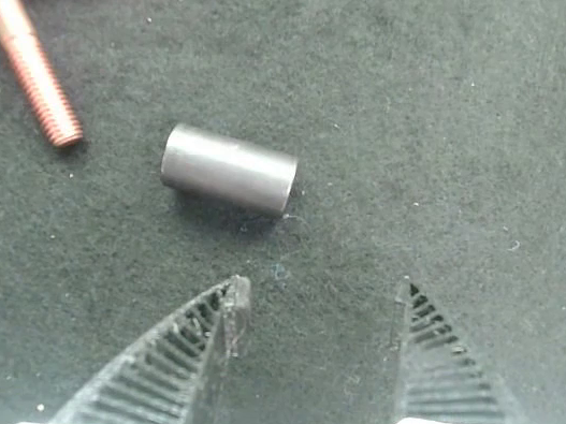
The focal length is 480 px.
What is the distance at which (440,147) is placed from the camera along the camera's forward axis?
144mm

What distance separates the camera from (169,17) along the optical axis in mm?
146

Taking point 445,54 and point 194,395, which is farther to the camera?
point 445,54

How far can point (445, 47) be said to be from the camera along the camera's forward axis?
14.8 centimetres

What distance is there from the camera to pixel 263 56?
14.5 centimetres

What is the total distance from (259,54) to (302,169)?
0.121ft

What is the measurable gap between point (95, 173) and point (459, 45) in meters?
0.114

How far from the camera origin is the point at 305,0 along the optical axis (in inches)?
5.84

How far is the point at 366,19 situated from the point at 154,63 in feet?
0.213

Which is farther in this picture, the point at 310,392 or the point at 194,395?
the point at 310,392

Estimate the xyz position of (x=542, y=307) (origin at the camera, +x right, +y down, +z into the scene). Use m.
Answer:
(0.075, 0.028, 0.139)

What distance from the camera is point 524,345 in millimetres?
138

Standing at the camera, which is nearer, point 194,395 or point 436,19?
point 194,395

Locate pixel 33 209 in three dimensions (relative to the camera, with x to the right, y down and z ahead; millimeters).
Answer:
(-70, -1, 136)

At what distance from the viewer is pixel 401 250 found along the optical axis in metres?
0.139

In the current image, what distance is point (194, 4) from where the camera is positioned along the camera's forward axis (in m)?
0.146

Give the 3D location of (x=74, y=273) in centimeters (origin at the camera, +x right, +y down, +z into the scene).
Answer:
(-5.8, 1.7, 13.5)

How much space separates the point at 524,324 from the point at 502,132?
0.057 metres

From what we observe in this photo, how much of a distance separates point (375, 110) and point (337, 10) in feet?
0.108

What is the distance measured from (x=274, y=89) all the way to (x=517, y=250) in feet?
0.279

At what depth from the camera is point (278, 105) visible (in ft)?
0.471
